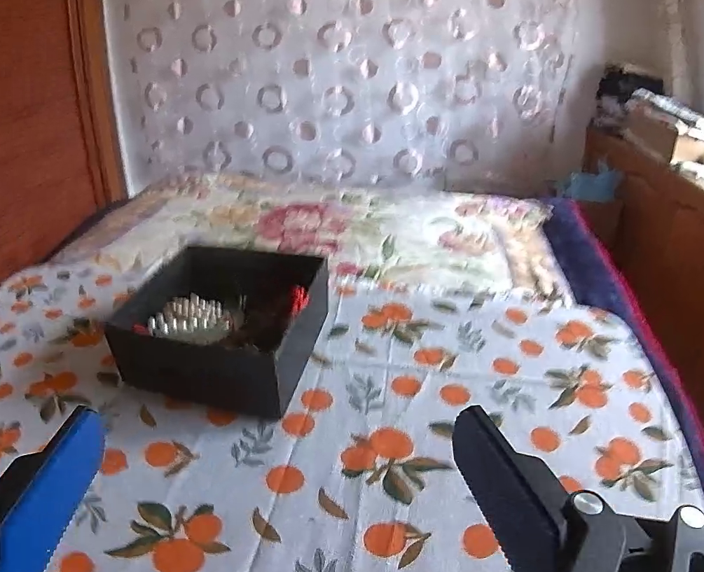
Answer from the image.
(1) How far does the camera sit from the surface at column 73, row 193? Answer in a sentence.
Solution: The surface at column 73, row 193 has a depth from the camera of 111.5 cm.
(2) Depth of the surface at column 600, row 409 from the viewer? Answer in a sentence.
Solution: The surface at column 600, row 409 sits 26.9 cm from the camera.
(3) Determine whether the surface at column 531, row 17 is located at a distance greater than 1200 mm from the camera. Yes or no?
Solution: yes
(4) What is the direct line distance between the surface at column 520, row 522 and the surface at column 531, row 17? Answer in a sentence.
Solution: The straight-line distance between the surface at column 520, row 522 and the surface at column 531, row 17 is 221.6 cm.
